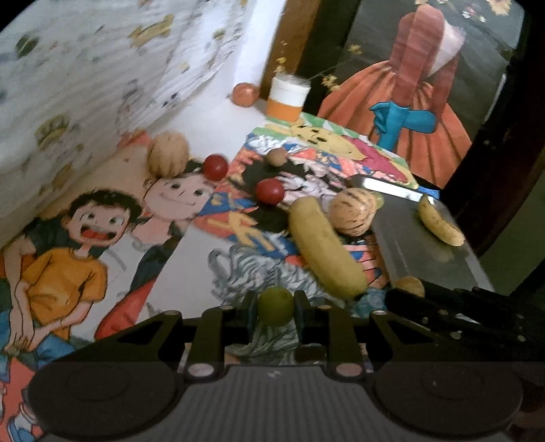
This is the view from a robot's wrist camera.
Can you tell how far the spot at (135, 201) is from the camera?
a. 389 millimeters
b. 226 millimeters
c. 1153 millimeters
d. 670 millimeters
b.
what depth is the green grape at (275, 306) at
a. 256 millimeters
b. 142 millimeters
b.
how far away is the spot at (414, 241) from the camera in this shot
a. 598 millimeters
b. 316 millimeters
b.
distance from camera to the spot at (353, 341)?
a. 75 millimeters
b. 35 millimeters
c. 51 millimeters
a.
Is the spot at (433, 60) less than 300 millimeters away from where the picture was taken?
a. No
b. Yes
a.
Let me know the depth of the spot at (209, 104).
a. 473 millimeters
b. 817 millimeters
a.
